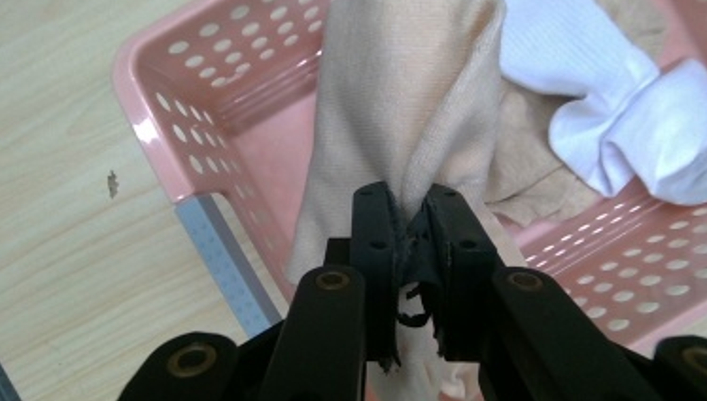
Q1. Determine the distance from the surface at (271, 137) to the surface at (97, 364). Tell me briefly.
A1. roughly 17.3 cm

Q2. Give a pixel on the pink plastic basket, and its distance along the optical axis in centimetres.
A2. (195, 74), 20.2 cm

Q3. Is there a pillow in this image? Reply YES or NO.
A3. NO

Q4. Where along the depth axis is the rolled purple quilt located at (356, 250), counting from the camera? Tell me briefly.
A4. I can't spot any rolled purple quilt.

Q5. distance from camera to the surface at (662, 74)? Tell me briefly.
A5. About 23.4 cm.

